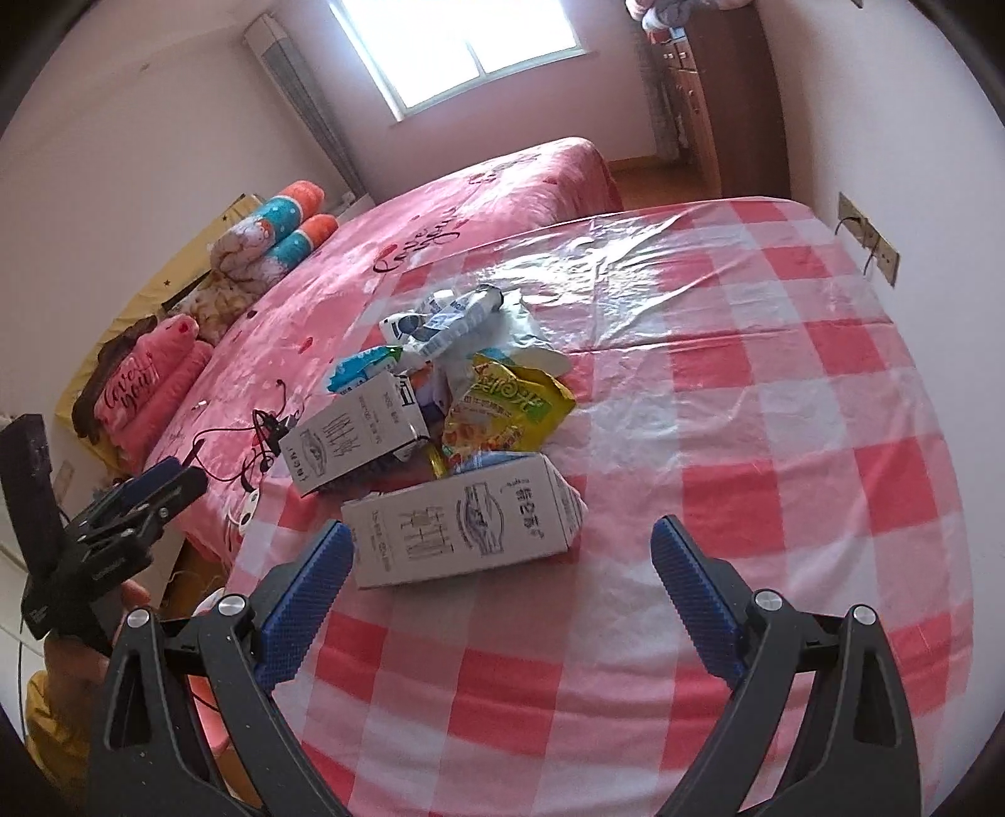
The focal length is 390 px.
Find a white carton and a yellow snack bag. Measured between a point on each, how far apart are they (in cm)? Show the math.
White carton: at (514, 511), depth: about 19.9 cm
Yellow snack bag: at (514, 406), depth: about 24.7 cm
Offset in the image plane: about 5.6 cm
Depth offset = 24.7 - 19.9 = 4.8 cm
Straight-line distance = sqrt(offset in the image plane^2 + depth offset^2) = sqrt(5.6^2 + 4.8^2) = 7.4 cm
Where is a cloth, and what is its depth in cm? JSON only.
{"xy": [745, 381], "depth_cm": 22.9}
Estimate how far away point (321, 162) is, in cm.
237.8
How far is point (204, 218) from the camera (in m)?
1.67
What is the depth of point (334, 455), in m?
0.28
